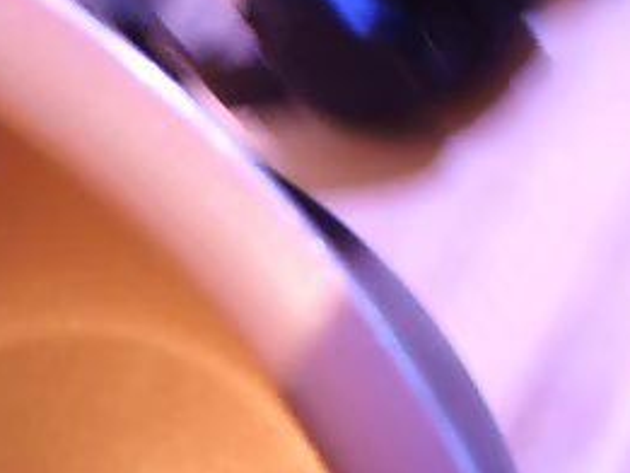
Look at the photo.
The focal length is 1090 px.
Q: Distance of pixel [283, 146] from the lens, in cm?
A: 30.3 cm.
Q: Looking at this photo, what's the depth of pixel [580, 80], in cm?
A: 26.1 cm.
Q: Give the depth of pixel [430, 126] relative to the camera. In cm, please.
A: 27.0 cm.
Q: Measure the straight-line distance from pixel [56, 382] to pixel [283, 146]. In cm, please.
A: 14.9 cm.
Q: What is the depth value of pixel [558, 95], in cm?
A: 26.2 cm.
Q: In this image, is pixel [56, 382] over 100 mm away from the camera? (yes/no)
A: Yes.
